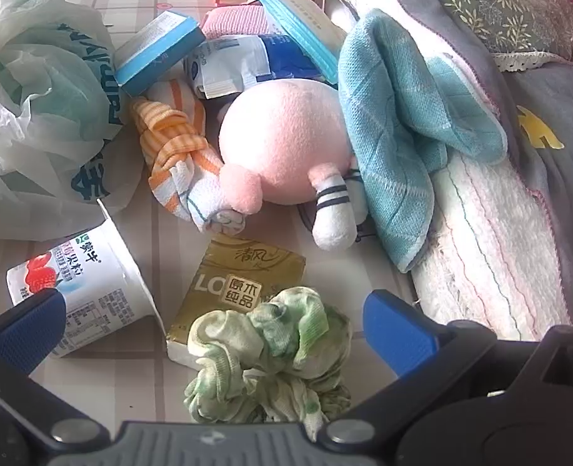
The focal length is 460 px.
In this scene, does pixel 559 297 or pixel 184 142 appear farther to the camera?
pixel 184 142

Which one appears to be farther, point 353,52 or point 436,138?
point 436,138

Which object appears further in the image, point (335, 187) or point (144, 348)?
point (335, 187)

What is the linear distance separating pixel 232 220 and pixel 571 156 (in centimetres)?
33.9

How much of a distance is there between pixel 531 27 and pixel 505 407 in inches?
23.33

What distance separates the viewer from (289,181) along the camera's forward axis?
27.6 centimetres

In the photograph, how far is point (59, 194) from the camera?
267mm

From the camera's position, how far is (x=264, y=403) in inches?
7.79

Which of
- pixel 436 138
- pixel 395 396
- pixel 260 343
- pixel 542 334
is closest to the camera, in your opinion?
pixel 395 396

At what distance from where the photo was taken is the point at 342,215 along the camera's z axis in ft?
0.892

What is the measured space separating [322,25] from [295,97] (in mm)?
96

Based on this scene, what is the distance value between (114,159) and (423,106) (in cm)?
21.3

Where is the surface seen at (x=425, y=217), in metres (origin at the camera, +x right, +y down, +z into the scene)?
(0.088, -0.008, 0.287)

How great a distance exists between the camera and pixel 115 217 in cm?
29.5

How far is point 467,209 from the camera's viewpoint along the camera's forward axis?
290mm

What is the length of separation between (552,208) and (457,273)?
0.081 meters

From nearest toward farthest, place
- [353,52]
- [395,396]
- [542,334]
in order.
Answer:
[395,396] < [542,334] < [353,52]

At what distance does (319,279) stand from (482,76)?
226 mm

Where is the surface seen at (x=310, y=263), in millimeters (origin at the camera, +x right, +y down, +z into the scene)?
(16, 19, 296)

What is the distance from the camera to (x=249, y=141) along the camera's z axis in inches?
11.00

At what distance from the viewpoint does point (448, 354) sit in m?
0.082

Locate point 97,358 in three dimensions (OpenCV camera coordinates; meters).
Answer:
(-0.098, 0.069, 0.231)

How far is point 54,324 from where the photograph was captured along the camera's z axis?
0.112 m
